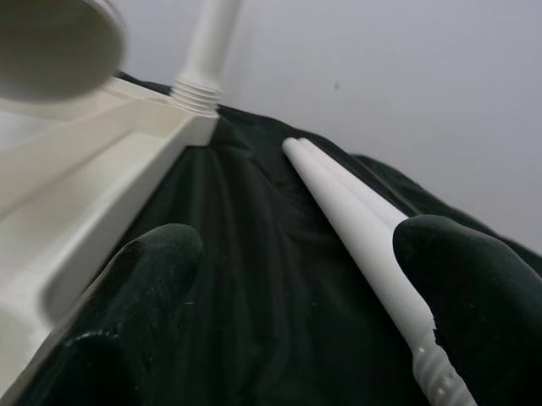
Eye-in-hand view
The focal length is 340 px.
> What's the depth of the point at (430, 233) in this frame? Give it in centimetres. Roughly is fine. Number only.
9
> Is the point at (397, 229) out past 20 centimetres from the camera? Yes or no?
No.
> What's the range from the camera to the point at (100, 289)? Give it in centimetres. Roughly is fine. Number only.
7
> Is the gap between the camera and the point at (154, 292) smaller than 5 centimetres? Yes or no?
No.
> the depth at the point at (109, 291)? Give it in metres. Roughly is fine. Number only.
0.06
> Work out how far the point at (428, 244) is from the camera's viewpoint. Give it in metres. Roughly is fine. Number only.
0.09
